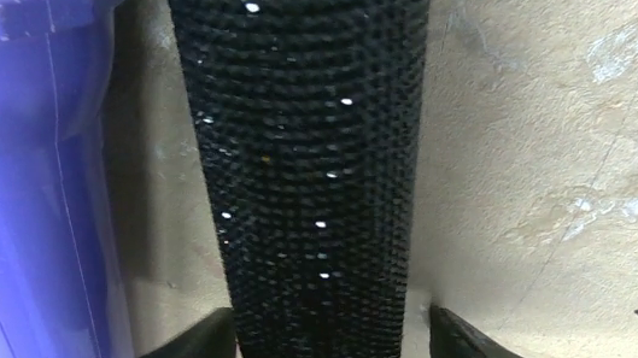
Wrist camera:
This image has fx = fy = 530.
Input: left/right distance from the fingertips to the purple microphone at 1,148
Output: Left: 5.2 cm.
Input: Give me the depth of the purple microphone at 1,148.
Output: Approx. 8.3 cm.
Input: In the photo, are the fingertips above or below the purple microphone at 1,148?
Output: Below.
